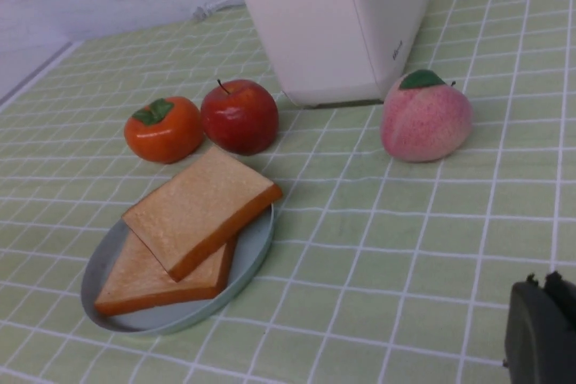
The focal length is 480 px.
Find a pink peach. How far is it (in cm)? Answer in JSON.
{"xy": [425, 128], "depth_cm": 39.5}
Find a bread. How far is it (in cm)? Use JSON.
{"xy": [200, 208], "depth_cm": 44.0}
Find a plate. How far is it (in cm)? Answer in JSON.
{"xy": [160, 320], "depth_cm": 40.4}
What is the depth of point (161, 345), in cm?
38.6
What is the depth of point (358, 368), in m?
0.319
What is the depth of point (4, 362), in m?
0.430
